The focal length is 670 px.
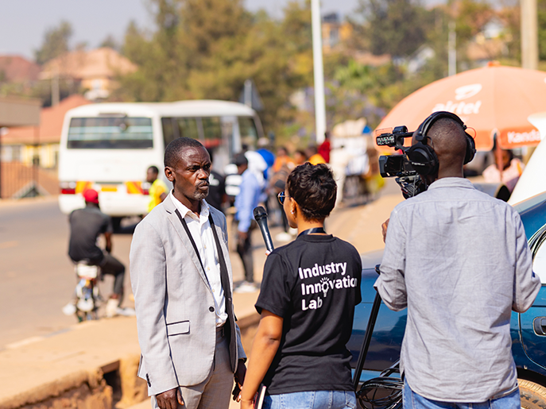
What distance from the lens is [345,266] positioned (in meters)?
2.61

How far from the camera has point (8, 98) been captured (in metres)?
28.6

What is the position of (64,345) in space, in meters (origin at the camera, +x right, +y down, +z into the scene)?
(-1.64, 1.11, 5.36)

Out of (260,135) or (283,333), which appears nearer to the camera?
(283,333)

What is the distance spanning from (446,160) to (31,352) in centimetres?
386

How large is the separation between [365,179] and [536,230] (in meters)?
16.9

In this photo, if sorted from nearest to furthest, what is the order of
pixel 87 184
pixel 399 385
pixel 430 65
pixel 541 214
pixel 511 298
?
pixel 511 298 < pixel 399 385 < pixel 541 214 < pixel 87 184 < pixel 430 65

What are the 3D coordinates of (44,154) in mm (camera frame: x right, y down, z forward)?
(-18714, -4112, 55939)

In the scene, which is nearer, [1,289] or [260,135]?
[1,289]

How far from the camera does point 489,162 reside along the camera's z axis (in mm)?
30419

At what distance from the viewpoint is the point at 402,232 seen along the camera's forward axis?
7.65 ft

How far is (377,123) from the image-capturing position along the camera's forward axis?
3936 centimetres

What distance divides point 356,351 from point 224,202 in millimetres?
6964

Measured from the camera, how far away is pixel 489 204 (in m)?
2.31

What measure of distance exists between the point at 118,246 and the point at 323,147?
457cm

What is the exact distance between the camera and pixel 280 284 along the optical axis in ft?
8.21

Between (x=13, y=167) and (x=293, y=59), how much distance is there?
77.1 ft

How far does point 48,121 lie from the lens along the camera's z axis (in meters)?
56.5

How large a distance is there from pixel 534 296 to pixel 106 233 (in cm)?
599

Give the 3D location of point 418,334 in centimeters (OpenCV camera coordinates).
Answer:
(51, 46, 234)

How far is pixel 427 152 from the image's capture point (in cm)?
235

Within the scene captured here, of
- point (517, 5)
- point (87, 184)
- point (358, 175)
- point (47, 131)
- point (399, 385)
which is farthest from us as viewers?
point (47, 131)
